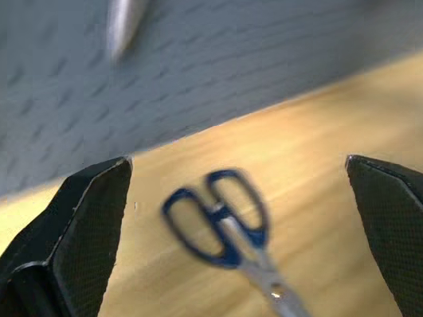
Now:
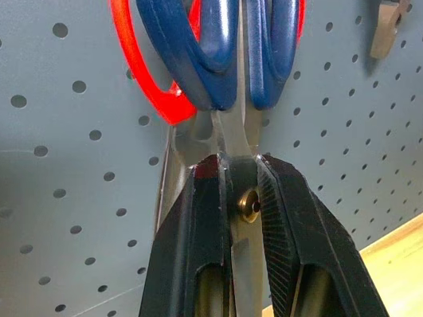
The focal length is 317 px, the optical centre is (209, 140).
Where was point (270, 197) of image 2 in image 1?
on the gripper
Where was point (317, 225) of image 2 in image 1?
on the gripper
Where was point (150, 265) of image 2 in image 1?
on the gripper
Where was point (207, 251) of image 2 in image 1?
on the gripper
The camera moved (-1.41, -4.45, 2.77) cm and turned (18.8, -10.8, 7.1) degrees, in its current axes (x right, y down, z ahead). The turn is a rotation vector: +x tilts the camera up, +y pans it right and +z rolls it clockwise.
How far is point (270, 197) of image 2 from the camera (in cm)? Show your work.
In image 1: it moves with the camera, so can't triangulate
Depth by eye ~ 8.0 cm
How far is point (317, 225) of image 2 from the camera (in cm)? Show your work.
In image 1: it moves with the camera, so can't triangulate
Depth by eye ~ 6.8 cm
